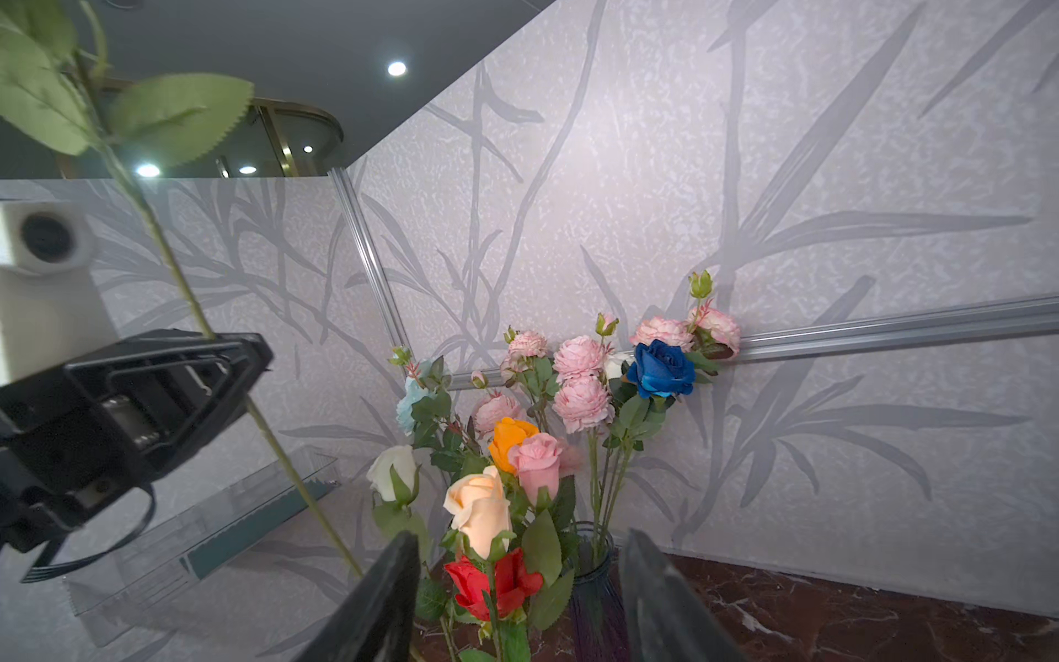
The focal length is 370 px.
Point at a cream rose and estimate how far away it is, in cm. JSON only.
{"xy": [476, 502], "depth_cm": 26.5}
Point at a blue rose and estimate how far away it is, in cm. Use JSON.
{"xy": [659, 373], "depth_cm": 41.3}
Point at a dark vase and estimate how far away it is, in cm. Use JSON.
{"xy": [597, 610], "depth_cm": 50.6}
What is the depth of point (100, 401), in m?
0.177
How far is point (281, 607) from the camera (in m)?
0.732
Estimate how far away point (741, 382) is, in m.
0.611
